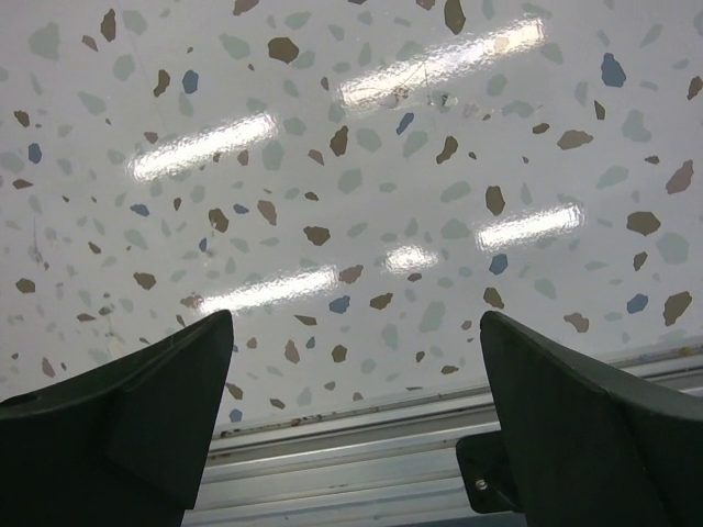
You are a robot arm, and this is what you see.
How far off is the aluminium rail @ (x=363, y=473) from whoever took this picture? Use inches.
about 14.8 in
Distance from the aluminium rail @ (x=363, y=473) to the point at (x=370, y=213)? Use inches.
about 9.0 in
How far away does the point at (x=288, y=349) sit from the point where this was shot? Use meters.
about 0.353 m
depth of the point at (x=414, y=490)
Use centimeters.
about 37.1 cm
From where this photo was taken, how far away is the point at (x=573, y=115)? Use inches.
about 10.8 in
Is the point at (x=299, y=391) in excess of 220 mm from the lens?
yes
